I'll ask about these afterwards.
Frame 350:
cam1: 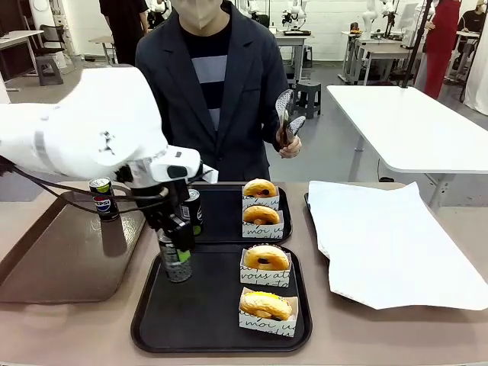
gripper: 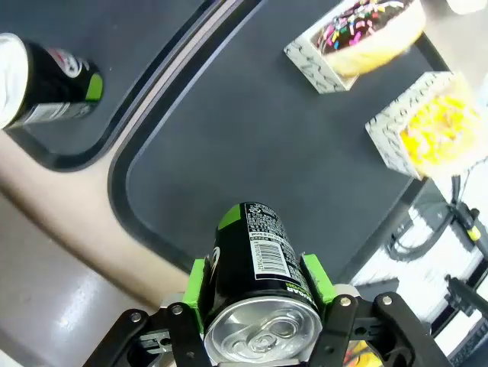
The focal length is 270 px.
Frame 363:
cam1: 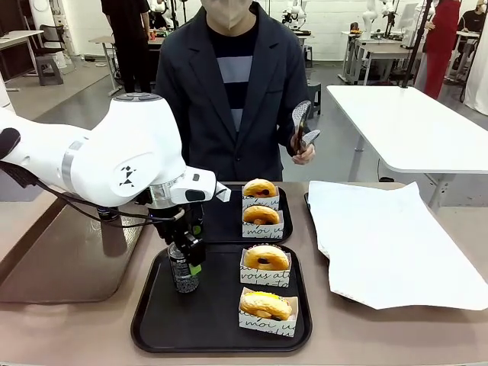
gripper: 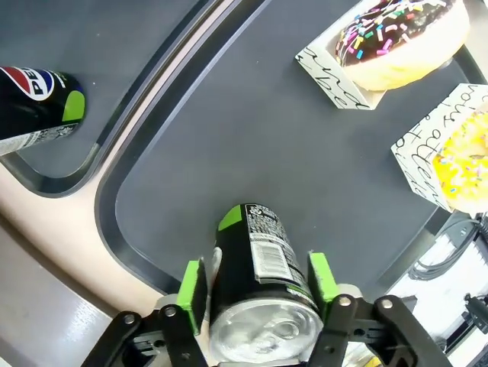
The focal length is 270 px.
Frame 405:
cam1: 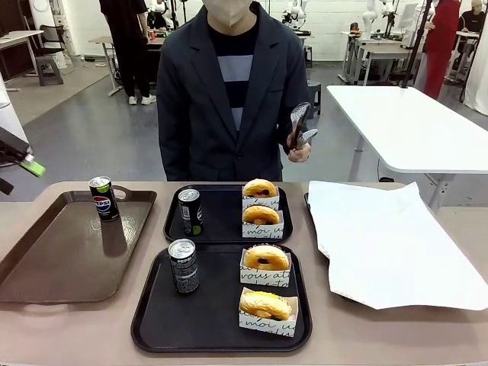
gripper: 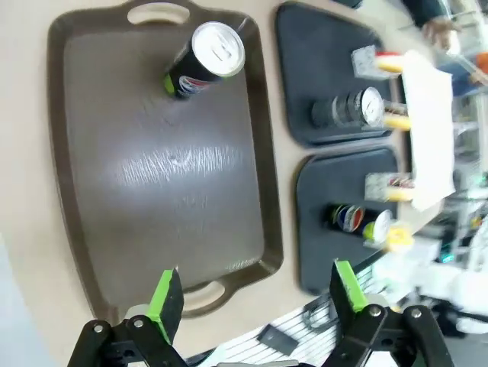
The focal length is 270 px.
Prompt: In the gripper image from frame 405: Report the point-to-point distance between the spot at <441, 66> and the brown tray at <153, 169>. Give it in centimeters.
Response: approx. 104.9 cm

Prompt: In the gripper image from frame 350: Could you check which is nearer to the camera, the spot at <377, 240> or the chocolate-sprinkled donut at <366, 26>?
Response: the chocolate-sprinkled donut at <366, 26>

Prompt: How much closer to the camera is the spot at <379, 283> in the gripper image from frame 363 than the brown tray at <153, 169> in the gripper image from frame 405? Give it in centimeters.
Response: 7.3 cm

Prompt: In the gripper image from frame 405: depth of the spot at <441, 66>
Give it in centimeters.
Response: approx. 77.0 cm

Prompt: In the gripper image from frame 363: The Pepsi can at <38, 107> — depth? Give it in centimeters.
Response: approx. 12.0 cm

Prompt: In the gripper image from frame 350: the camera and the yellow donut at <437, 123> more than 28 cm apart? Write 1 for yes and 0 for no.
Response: 0

